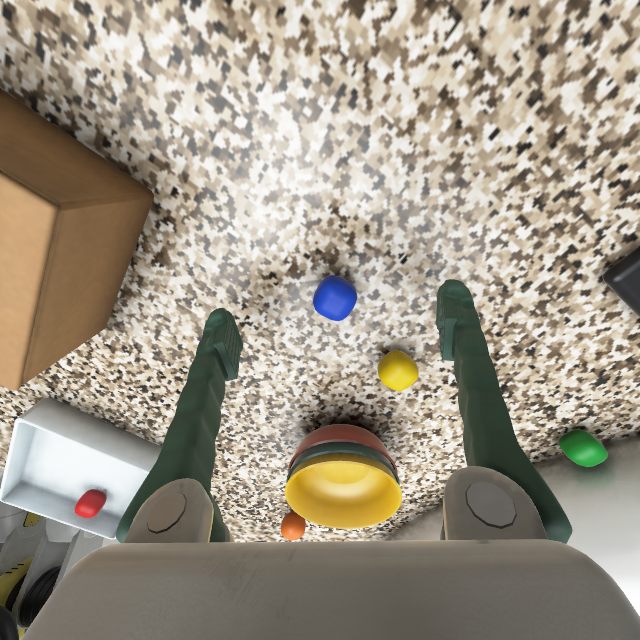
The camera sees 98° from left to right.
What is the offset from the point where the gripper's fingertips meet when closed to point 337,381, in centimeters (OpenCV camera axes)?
(0.7, 5.7, 6.8)

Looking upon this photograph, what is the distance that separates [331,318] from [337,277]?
0.092ft

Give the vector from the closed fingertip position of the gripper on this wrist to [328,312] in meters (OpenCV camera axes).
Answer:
(-0.003, -0.003, 0.007)

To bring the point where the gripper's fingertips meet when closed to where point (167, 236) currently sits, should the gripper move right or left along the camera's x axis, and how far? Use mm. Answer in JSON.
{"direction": "left", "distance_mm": 114}

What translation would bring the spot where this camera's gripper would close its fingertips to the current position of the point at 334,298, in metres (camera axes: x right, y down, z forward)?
(0.001, -0.012, 0.001)

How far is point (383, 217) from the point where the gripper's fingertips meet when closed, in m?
0.071

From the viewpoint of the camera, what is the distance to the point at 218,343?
14.4cm

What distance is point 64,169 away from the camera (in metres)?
0.136

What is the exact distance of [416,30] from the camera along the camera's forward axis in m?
0.135

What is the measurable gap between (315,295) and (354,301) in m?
0.027

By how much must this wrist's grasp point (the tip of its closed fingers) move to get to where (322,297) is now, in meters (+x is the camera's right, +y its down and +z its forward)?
(-0.007, -0.012, 0.003)

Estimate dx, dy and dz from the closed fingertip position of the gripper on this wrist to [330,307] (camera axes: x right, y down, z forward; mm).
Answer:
(-2, -6, 4)

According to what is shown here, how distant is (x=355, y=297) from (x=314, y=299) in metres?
0.028

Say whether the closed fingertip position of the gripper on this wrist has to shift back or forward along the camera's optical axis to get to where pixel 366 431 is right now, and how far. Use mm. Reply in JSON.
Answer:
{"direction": "forward", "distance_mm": 72}

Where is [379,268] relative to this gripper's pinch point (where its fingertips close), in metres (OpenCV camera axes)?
(0.033, -0.034, 0.017)

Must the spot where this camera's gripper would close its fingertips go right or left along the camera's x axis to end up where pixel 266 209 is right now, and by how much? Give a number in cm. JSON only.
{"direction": "left", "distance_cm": 4.3}

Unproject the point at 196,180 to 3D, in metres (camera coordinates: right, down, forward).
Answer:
(-0.077, -0.087, 0.173)

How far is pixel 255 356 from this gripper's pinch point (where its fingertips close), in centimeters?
9.4

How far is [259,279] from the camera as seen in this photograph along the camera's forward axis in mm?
202

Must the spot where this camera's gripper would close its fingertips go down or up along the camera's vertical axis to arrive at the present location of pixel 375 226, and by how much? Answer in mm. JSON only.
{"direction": "up", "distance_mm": 59}
